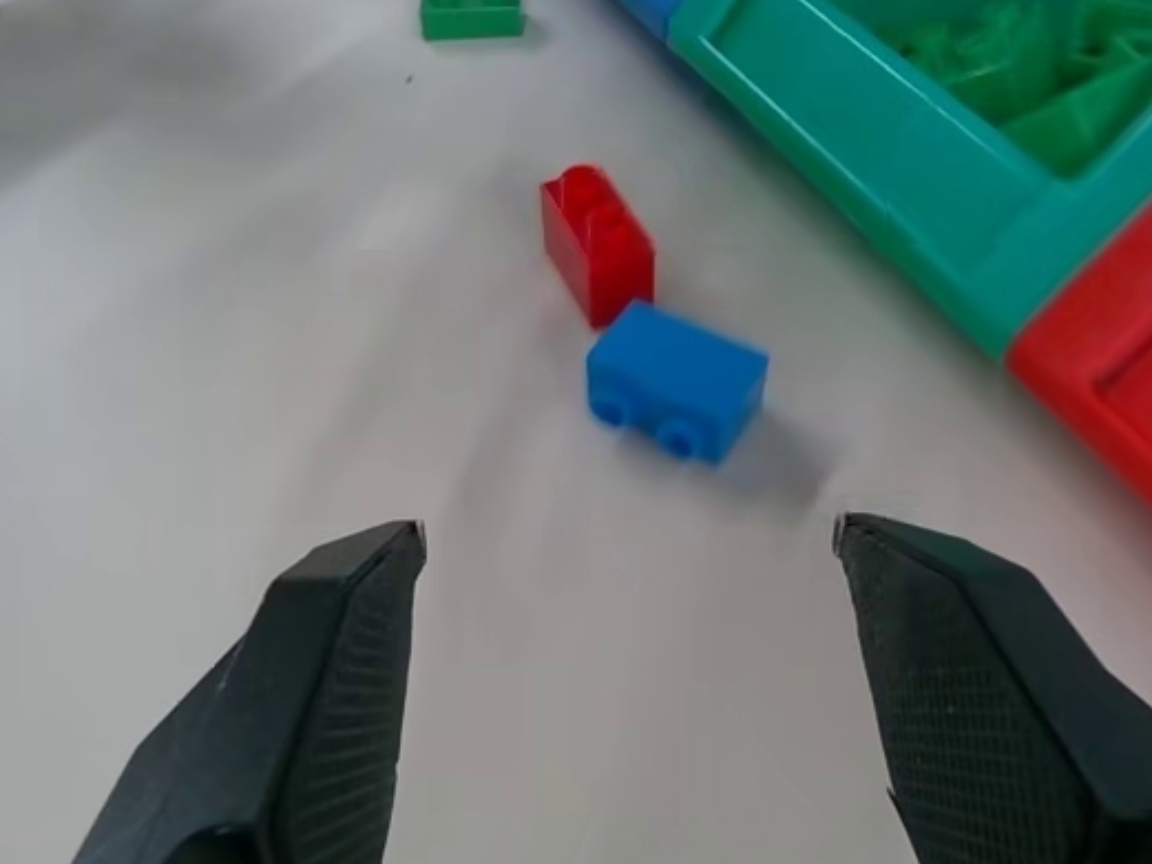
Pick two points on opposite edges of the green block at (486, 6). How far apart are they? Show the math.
Physical size ≈ 3.1 cm
Edges: (420, 9), (522, 5)
Apparent size = √((522 − 420)² + (9 − 5)²) = 102 px
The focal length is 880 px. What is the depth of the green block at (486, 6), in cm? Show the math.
Depth = focal length × physical size ÷ apparent size = 880 × 3.1 ÷ 102 = 26.7 cm
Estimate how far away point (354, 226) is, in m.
0.220
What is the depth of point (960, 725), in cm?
7.2
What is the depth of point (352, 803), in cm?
7.2
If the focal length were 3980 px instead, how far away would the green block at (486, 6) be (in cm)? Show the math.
Depth = focal length × physical size ÷ apparent size = 3980 × 3.1 ÷ 102 = 121.0 cm
